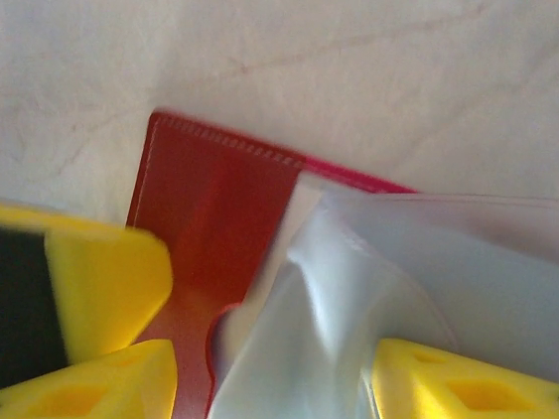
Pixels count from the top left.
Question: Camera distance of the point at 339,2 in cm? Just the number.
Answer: 10.0

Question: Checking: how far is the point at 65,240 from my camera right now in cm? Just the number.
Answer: 7.6

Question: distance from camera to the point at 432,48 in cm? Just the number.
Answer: 9.1

